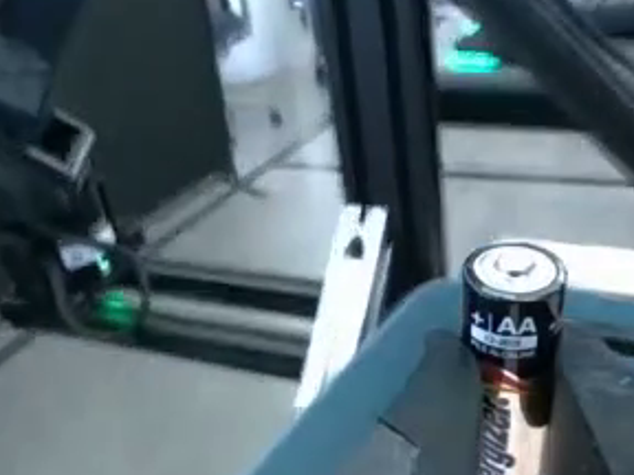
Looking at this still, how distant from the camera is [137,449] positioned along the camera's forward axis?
1678 mm

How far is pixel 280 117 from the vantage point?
301.0 cm

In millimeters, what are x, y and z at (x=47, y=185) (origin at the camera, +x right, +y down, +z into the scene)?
(-140, -27, 397)

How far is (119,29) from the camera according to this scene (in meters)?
2.232

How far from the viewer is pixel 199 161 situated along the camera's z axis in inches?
101.94

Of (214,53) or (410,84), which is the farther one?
(214,53)

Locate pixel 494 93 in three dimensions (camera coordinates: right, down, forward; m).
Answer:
(0.163, -0.133, 0.642)

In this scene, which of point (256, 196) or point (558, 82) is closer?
point (558, 82)

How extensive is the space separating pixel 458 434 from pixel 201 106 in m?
2.559

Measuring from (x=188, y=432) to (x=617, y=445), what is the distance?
1.719 metres

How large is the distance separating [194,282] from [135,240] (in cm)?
4.6

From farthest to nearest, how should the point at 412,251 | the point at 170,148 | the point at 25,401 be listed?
1. the point at 170,148
2. the point at 25,401
3. the point at 412,251

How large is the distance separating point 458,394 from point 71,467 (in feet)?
5.756

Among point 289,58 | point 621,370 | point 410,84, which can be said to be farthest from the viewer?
point 289,58

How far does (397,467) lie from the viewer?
0.213ft

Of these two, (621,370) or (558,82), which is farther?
(558,82)

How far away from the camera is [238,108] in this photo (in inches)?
112.08

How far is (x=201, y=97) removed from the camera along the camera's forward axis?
2.544 meters

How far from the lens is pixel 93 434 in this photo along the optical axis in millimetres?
1756

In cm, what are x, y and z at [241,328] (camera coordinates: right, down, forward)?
(-3.9, 4.9, 39.1)

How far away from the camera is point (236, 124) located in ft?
9.222

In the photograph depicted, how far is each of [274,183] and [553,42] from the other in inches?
98.99

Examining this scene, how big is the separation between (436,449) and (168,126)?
8.097ft
